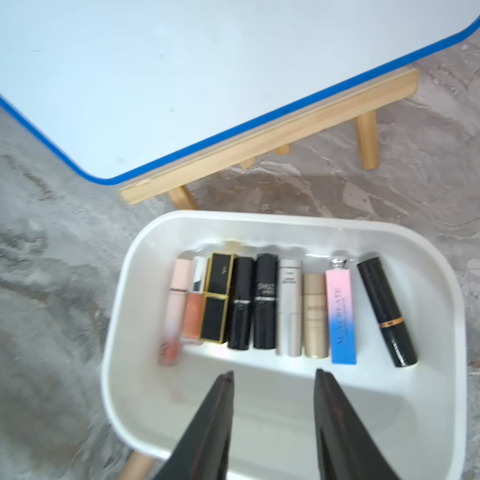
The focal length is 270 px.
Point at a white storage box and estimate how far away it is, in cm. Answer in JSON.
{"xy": [408, 404], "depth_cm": 20.5}
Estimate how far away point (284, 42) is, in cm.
16.1
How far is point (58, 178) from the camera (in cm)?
34.8
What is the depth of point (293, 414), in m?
0.23
